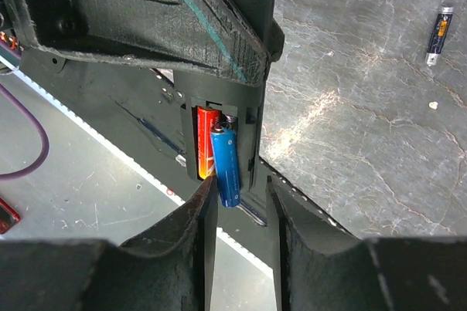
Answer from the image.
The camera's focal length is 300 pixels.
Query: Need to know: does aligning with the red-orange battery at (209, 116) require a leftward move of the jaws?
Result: Yep.
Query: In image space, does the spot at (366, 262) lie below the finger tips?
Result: Yep.
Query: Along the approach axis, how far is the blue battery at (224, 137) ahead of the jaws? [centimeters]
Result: 0.5 cm.
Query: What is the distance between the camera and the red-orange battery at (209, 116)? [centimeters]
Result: 13.2 cm.
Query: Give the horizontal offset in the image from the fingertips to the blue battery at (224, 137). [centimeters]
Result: 0.7 cm left.
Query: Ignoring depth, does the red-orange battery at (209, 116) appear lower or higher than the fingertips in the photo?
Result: Higher.
